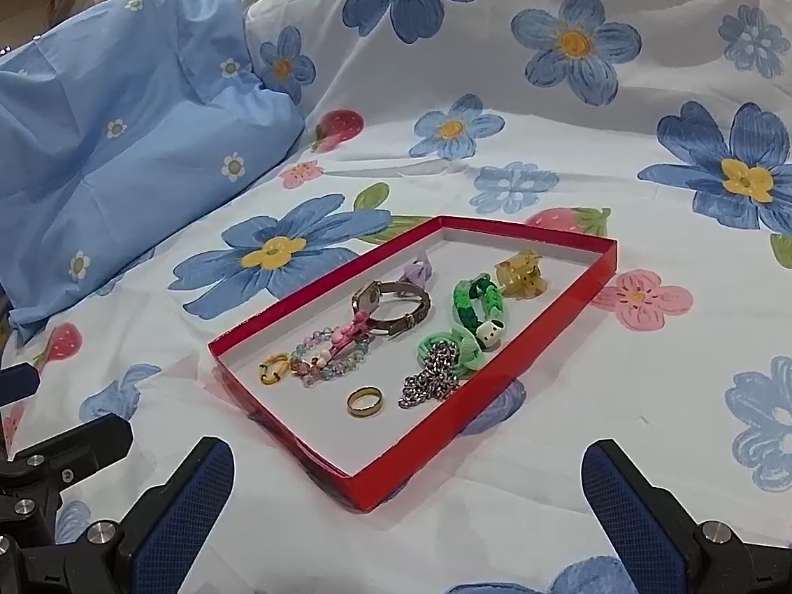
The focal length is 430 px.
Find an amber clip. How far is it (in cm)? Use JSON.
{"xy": [522, 273], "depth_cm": 33.4}
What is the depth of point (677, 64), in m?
0.42
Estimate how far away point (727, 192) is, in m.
0.38
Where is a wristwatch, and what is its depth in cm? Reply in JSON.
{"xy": [393, 301], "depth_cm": 37.9}
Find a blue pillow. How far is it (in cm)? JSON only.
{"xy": [117, 118], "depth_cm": 65.8}
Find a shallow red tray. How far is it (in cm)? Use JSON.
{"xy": [526, 357], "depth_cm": 25.9}
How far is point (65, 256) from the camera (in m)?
0.52
